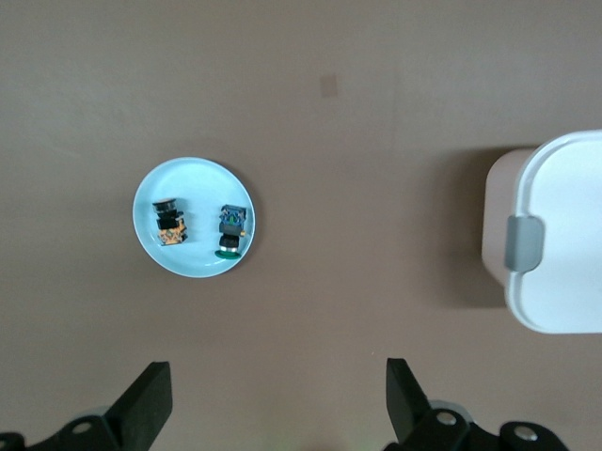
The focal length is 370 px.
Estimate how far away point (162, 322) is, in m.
0.613
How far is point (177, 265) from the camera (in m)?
0.579
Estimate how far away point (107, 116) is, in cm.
53.3
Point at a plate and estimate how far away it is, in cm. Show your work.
Position in the image: (201, 185)
Edges: (133, 217), (254, 217)
Span in the image = 254 - 133 = 121 px
True span ≈ 18.6 cm
Distance = focal length * true span / span in the image = 370 * 18.6 / 121 = 56.9 cm
